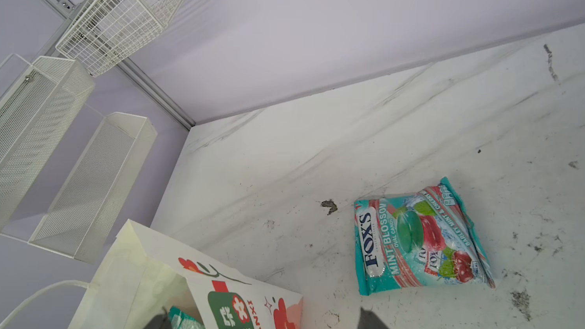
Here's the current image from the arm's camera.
**Counting sideways only, which of the dark stain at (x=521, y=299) or the teal glossy candy pouch sits farther from the right side of the frame? Return JSON.**
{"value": "the teal glossy candy pouch"}

**Calling sorted(objects, key=lambda o: o.y) on pixel coordinates with y pointing down, which is first, the dark stain or the teal glossy candy pouch? Return JSON.**
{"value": "the teal glossy candy pouch"}

**Which side of the dark stain, right or left from the camera's view, can a gripper come in from sideways with no risk of bumping the teal glossy candy pouch? Return JSON.**
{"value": "right"}

**If you spun the picture half a turn, which of the dark stain or the teal glossy candy pouch would sit higher in the frame? Return JSON.**
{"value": "the dark stain"}

